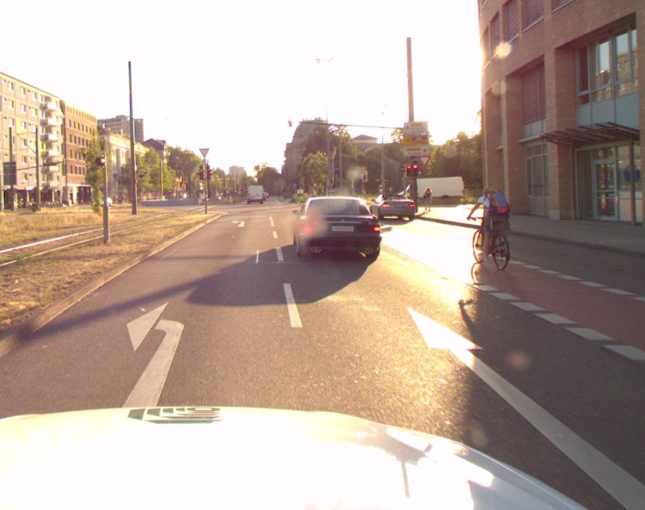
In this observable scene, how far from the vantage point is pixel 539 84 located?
1133 inches

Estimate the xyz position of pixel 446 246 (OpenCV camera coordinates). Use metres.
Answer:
(3.00, -0.28, 16.63)

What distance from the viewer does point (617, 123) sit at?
2323 centimetres

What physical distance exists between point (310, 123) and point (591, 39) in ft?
60.7

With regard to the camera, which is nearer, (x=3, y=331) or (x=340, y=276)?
(x=3, y=331)

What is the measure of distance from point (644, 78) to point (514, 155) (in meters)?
10.4

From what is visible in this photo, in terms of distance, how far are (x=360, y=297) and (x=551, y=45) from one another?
68.8 feet

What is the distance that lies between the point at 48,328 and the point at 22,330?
1.63 ft

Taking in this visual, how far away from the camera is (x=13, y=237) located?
1870 centimetres

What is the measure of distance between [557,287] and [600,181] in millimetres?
16127

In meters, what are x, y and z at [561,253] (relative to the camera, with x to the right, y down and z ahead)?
(5.31, -0.13, 15.59)

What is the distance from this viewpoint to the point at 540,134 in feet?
93.4

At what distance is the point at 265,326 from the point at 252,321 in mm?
255

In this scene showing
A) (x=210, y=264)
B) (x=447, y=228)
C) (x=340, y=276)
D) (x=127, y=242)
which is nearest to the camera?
(x=340, y=276)

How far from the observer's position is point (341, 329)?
685cm

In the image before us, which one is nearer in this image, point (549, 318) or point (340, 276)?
point (549, 318)

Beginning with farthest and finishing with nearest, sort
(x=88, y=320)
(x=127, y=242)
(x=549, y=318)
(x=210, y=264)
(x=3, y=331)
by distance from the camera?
1. (x=127, y=242)
2. (x=210, y=264)
3. (x=549, y=318)
4. (x=88, y=320)
5. (x=3, y=331)

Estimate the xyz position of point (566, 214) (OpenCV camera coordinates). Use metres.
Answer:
(9.06, -1.77, 25.89)

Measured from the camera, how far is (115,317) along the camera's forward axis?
672 centimetres

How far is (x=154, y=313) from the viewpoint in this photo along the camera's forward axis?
22.7 feet

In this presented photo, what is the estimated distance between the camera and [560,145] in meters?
25.6

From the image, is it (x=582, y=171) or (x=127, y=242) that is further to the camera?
(x=582, y=171)

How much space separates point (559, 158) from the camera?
84.7 feet
